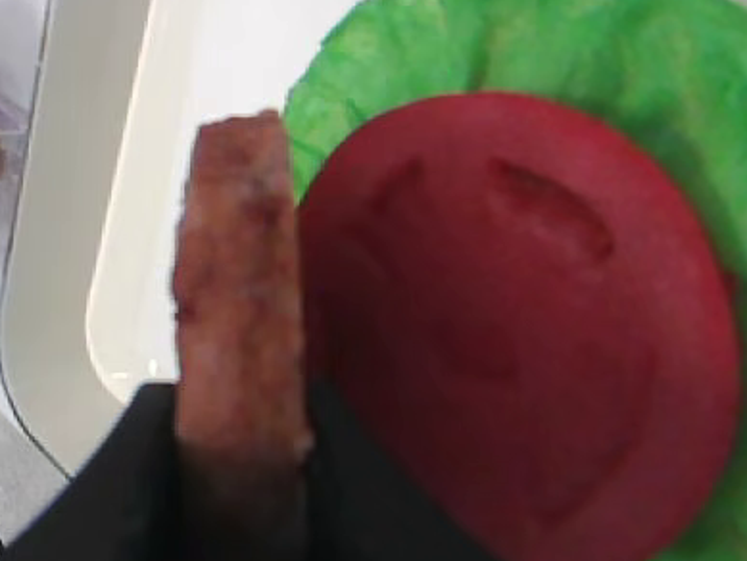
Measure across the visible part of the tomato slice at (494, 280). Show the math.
Actual size: about 7.8 cm
Edge pixels: (351, 137), (708, 494)
Size in the image = sqrt((708 - 351)^2 + (494 - 137)^2) = 505 px
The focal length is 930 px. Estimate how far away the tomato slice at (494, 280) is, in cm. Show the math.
Distance = focal length * actual size / size in the image = 930 * 7.8 / 505 = 14.4 cm
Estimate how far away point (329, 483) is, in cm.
9.1
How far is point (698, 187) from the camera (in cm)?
13.1
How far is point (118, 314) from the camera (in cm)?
27.6
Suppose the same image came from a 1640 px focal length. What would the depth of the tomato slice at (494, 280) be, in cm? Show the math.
Distance = focal length * actual size / size in the image = 1640 * 7.8 / 505 = 25.3 cm
